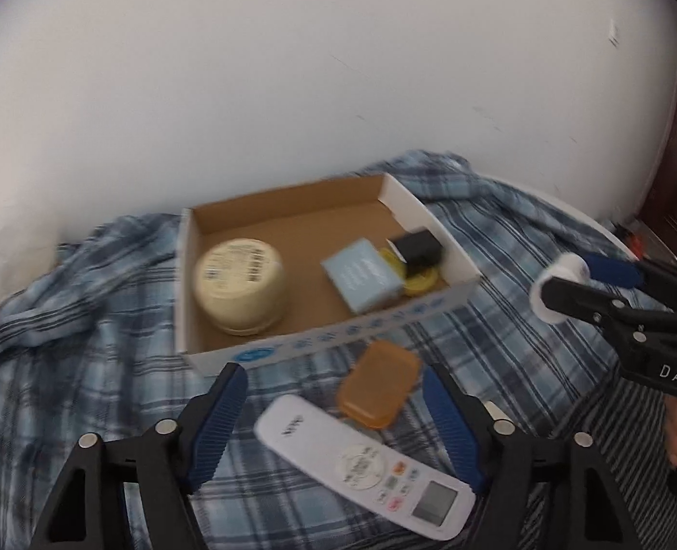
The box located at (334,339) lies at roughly twenty-one centimetres from the camera.
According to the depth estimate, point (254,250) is twenty-three centimetres from the camera.
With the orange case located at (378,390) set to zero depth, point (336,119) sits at nineteen centimetres.
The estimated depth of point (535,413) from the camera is eighteen centimetres.
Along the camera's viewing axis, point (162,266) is twenty-seven centimetres out.
